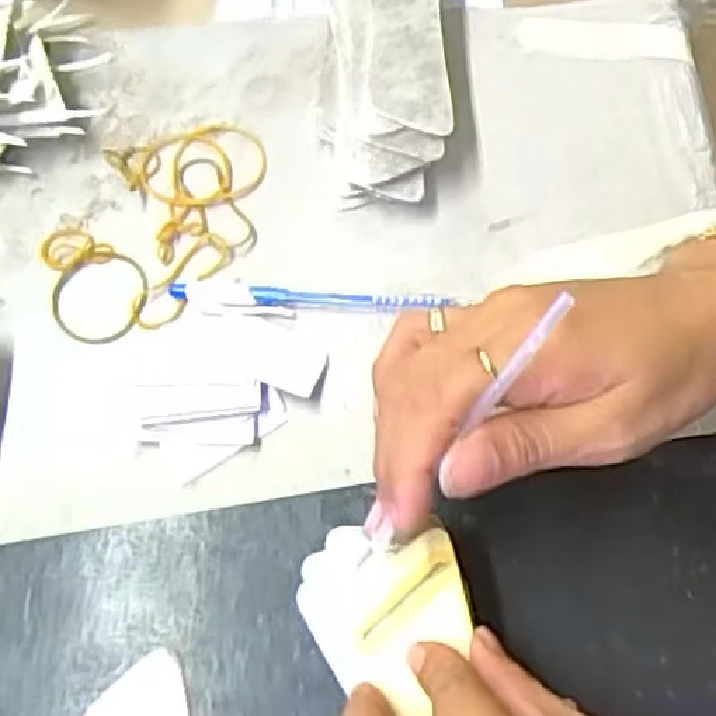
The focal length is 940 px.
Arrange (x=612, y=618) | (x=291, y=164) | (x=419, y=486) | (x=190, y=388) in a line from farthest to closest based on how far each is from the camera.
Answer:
1. (x=291, y=164)
2. (x=190, y=388)
3. (x=612, y=618)
4. (x=419, y=486)

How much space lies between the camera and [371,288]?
42.4 cm

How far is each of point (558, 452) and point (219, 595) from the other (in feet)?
0.50

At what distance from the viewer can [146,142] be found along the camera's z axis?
1.530ft

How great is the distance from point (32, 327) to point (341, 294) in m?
0.14

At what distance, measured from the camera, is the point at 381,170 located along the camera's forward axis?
42.2cm

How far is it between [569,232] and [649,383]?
0.16m

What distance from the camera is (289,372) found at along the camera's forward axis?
416 mm

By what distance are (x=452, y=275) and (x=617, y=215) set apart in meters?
0.08

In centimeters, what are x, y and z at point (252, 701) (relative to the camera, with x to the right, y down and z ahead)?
(-3.7, 12.2, 35.4)

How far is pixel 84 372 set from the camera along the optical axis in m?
0.42

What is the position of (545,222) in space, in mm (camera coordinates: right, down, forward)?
(87, -63, 427)

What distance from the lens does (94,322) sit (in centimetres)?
43.3

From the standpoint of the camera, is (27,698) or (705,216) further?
(705,216)

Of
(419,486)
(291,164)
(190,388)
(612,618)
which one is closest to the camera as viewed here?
(419,486)

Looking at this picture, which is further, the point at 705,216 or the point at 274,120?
the point at 274,120

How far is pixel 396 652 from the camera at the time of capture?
321mm

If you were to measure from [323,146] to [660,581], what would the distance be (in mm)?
248

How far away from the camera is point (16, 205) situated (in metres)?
0.46

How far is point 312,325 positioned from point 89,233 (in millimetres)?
117

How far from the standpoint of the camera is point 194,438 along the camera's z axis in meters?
0.41

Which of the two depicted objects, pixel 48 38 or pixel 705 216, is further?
pixel 48 38

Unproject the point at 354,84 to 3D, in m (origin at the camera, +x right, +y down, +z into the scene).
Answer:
(-0.002, -0.129, 0.438)
